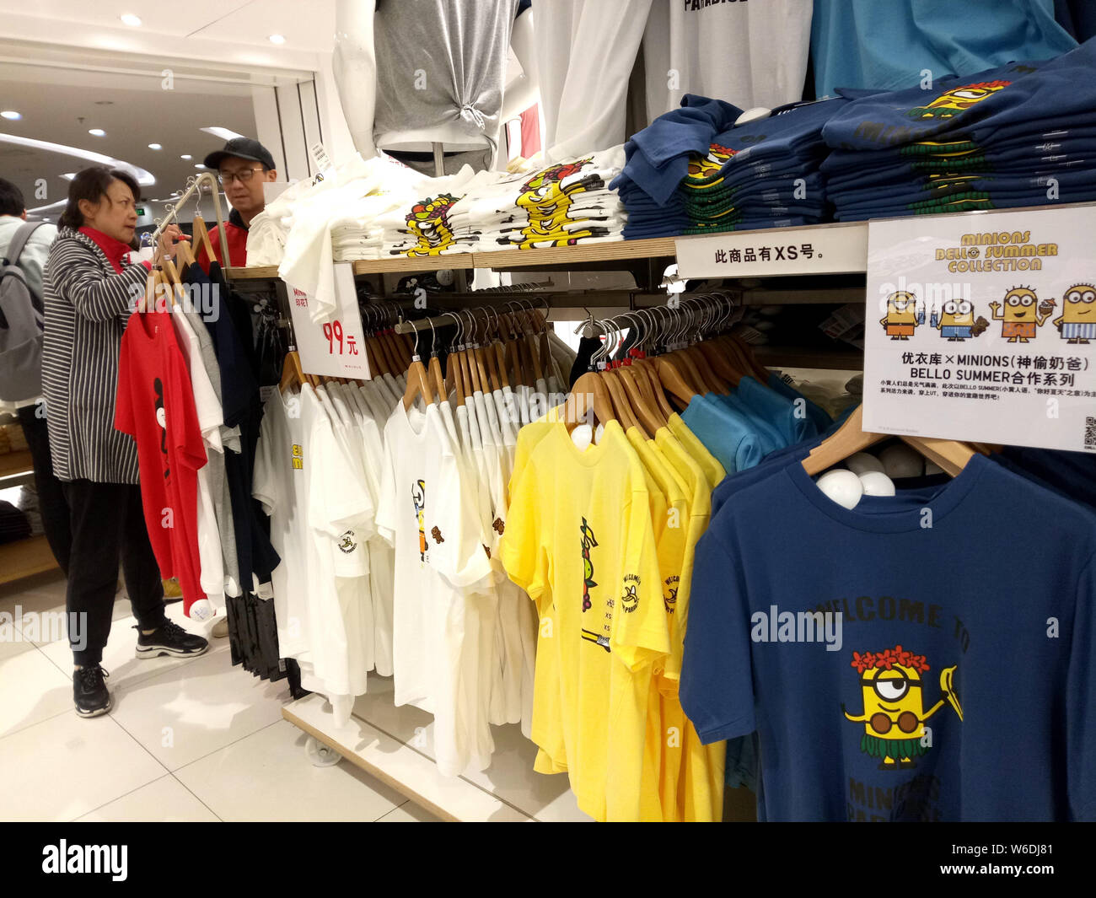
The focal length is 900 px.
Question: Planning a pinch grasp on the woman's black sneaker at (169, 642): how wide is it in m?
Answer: about 0.10 m

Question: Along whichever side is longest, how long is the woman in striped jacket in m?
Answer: about 1.42 m

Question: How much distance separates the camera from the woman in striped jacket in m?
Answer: about 2.37 m

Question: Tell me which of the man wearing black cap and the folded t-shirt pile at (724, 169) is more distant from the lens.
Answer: the man wearing black cap

